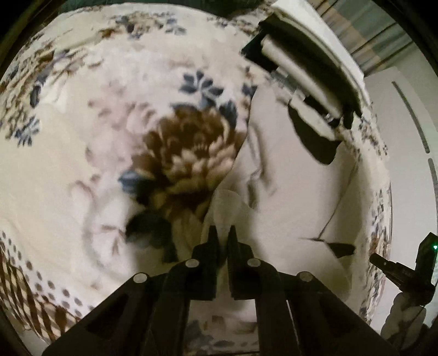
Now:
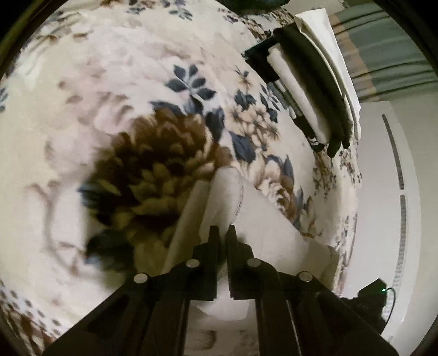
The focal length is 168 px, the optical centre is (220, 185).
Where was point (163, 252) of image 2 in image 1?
[198, 226]
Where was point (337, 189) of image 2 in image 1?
[363, 162]
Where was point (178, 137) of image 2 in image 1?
[198, 128]
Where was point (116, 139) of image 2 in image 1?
[146, 137]
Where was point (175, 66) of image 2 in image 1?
[184, 74]
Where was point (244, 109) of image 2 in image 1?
[252, 98]
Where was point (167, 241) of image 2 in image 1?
[201, 216]
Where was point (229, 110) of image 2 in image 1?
[239, 101]
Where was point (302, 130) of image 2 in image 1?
[314, 110]
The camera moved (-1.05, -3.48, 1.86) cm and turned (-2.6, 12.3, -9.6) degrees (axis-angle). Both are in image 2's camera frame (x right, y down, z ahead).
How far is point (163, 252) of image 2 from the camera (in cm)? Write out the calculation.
Match in image 1: (198, 226)
Lens distortion: too large to triangulate
Estimated depth ~ 14.0 cm
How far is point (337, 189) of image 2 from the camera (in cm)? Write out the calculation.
Match in image 1: (363, 162)
Lens distortion: too large to triangulate
Estimated depth ~ 44.0 cm
